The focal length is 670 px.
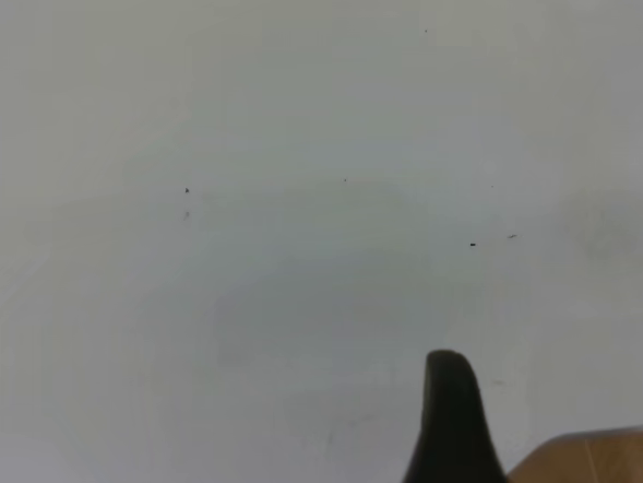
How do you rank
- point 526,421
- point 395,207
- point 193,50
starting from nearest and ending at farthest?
point 526,421, point 395,207, point 193,50

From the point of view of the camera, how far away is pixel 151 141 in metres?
0.519

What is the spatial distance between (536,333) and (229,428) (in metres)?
0.205

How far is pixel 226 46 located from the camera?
56.0 centimetres

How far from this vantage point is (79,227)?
1.600ft

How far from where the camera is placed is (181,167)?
0.507 metres

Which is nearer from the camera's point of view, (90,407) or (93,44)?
(90,407)

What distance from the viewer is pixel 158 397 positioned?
0.428 m

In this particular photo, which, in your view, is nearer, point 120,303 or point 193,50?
point 120,303

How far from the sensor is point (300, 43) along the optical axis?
1.828 feet

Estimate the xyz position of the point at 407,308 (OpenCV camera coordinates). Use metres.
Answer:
(0.058, 0.045, 0.446)

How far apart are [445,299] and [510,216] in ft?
0.264

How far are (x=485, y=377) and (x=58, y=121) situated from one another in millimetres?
374

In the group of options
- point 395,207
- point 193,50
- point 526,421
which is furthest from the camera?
point 193,50

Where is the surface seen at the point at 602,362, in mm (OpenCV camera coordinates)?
(178, 77, 423)

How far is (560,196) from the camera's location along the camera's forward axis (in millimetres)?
479

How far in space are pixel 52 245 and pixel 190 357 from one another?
0.442ft

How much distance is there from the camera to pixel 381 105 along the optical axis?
0.524 meters

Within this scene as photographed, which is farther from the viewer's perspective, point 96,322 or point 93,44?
point 93,44

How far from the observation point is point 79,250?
47.9 centimetres

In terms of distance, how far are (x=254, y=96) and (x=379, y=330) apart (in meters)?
0.218

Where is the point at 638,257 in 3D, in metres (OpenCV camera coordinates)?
(0.216, 0.011, 0.455)

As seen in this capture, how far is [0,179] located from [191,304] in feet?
0.602
